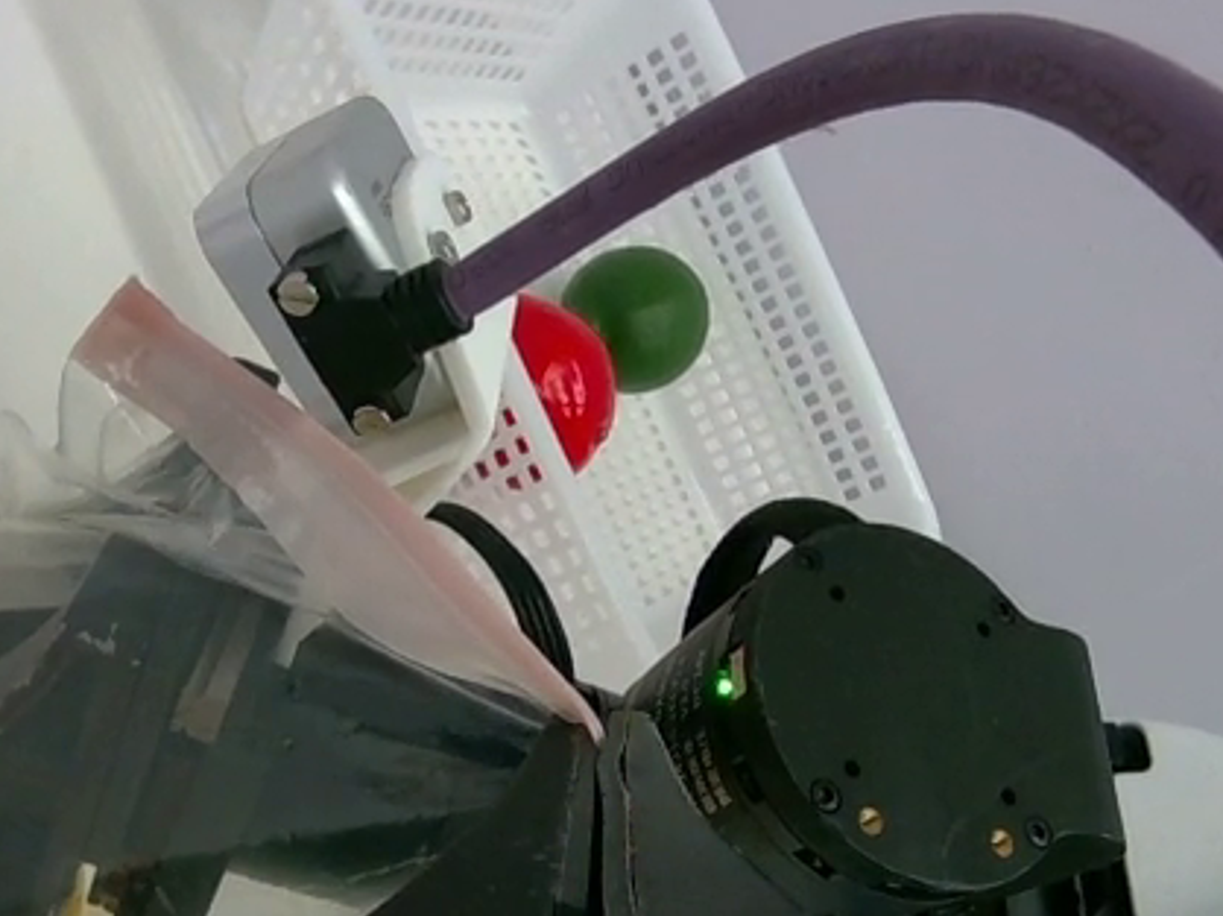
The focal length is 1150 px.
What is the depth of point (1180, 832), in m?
0.234
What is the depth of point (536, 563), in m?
0.403
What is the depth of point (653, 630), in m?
0.550
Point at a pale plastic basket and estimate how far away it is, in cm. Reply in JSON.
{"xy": [533, 30], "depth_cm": 55.1}
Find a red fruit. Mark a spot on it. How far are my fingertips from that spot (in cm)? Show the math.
Where the fingertips would meet: at (598, 743), depth: about 14.9 cm
Red fruit: at (566, 358), depth: about 43.3 cm
Forward = object depth - fingertip depth = 43.3 - 14.9 = 28.4 cm
Right of the fingertips: about -1.0 cm
Down from the fingertips: about -10.9 cm
Total distance = sqrt(forward^2 + right^2 + down^2) = sqrt(28.4^2 + (-1.0)^2 + (-10.9)^2) = 30.4 cm
